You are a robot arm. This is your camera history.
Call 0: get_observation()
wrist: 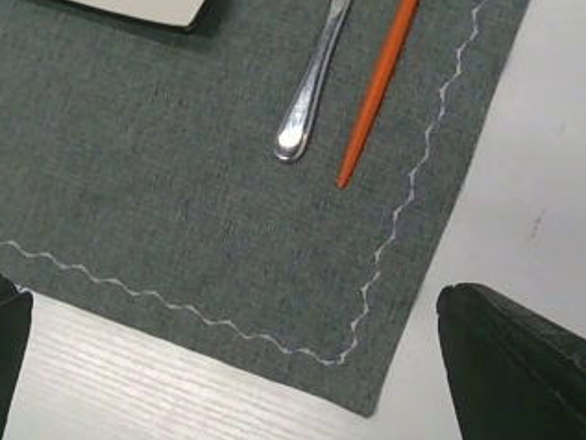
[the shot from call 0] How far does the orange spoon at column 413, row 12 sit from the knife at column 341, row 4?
Best guess: 3.8 cm.
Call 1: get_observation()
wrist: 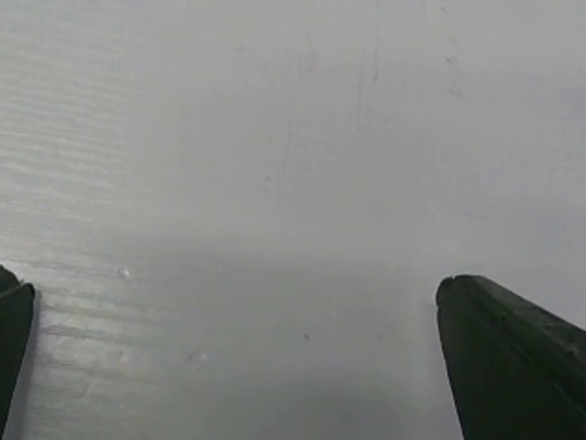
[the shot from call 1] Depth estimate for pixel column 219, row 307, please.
About 15.7 cm from the camera.
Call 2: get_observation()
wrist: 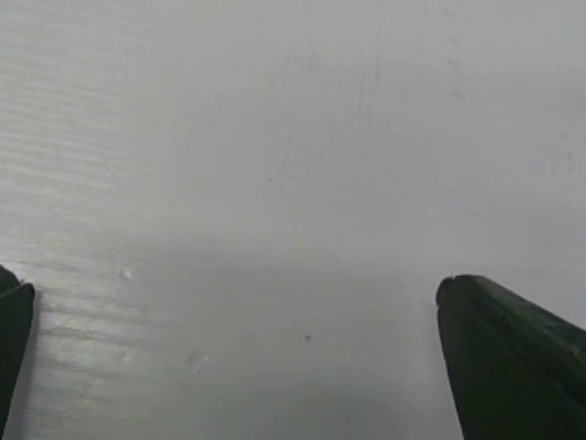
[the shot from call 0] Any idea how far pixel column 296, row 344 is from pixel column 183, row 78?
I get 15.6 cm.
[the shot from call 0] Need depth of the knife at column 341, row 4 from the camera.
38.4 cm or so.
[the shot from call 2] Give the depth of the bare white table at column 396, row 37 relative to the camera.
The camera is 18.4 cm from the bare white table at column 396, row 37.
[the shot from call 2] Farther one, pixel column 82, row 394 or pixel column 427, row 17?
I'd go with pixel column 427, row 17.
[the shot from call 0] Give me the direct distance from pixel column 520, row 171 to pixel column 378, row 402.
Somewhere around 13.5 cm.
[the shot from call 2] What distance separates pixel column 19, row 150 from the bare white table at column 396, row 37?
Roughly 9.6 cm in a straight line.
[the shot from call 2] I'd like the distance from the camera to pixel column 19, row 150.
Maybe 15.7 cm.
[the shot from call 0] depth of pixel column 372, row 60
I'd say 38.1 cm.
